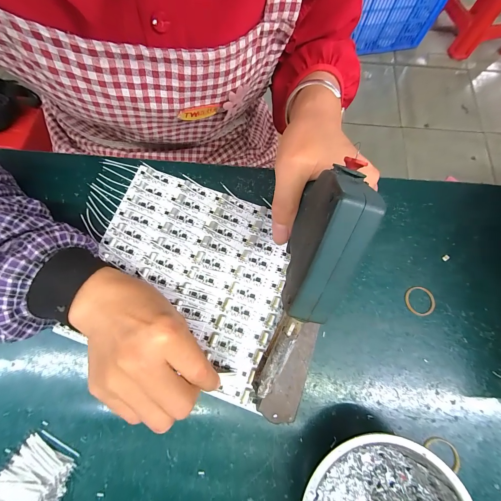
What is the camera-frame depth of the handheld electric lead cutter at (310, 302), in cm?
17.9
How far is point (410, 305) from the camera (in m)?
0.249
